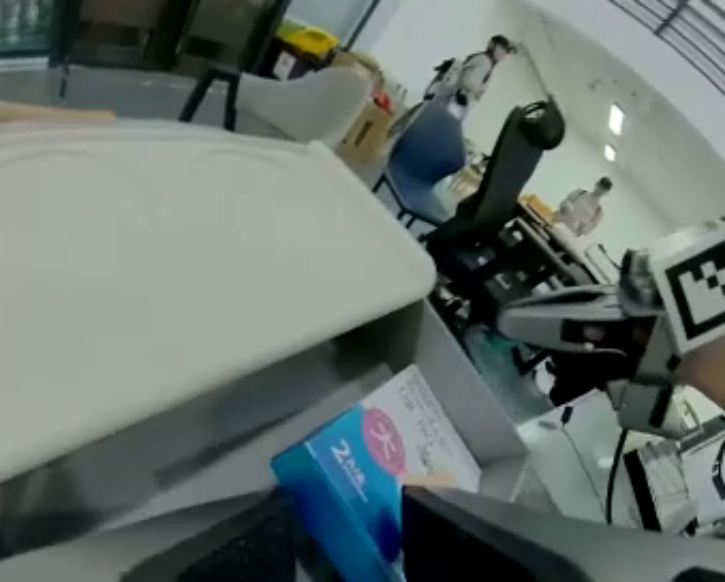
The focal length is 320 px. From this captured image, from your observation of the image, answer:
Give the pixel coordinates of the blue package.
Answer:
[345, 467]

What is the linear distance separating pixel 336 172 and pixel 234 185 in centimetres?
8.1

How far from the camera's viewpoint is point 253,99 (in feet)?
3.059

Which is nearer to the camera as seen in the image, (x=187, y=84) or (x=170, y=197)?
(x=170, y=197)

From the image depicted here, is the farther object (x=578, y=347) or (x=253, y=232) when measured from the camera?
(x=578, y=347)

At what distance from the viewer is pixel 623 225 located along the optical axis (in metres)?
4.043

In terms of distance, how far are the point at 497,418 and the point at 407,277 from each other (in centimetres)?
11.0

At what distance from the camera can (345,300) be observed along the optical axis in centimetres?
15.2

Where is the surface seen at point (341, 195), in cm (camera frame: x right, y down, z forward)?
(-1.4, -6.4, 21.4)

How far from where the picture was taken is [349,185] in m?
0.216

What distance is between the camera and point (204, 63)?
232.9 centimetres

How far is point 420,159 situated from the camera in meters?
1.658

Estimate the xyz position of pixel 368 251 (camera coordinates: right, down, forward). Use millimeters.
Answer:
(4, -23, 190)

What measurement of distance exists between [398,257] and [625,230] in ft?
17.905

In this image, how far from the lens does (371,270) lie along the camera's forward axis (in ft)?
0.585

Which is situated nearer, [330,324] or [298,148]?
[330,324]

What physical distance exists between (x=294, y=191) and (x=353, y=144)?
3.028m

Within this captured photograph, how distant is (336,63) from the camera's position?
273.5 cm
